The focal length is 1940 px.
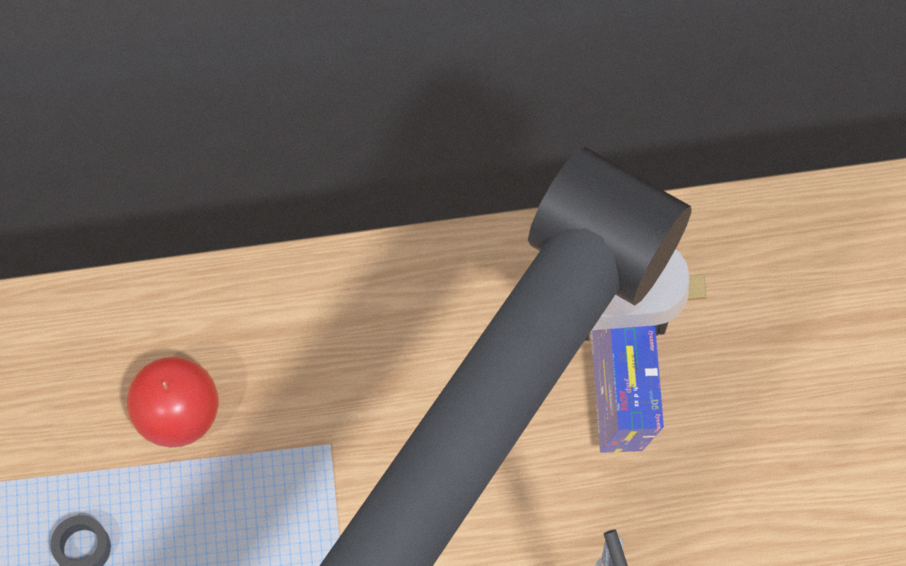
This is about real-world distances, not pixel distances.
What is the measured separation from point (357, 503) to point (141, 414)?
0.651ft

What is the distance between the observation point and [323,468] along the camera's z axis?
1670 millimetres

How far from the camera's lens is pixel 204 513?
65.22 inches

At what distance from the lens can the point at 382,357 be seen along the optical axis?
5.614ft

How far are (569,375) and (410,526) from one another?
54.2cm

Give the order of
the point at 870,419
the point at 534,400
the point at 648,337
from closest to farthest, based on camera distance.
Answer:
1. the point at 534,400
2. the point at 648,337
3. the point at 870,419

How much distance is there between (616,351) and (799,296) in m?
0.25

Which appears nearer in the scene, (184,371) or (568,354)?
(568,354)

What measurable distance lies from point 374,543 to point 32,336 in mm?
652

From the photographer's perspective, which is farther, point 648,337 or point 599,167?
point 648,337

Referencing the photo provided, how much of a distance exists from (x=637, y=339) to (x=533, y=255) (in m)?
0.21

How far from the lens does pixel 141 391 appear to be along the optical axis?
1.63 metres

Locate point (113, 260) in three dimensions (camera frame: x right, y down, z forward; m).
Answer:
(-0.395, -0.026, 2.255)

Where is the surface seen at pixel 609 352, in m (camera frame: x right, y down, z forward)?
(0.127, 0.057, 1.574)

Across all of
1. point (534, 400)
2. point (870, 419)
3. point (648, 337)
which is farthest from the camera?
point (870, 419)

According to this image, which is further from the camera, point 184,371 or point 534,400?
point 184,371

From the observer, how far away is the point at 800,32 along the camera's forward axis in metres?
1.98

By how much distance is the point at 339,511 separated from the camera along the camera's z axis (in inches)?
65.25

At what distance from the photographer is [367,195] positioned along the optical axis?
2.19 m

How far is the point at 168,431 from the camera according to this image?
1.63 m

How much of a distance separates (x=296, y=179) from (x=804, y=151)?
591mm

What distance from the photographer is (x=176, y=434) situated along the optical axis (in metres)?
1.63

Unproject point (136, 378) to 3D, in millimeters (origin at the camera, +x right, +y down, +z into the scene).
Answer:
(-269, 81, 1645)
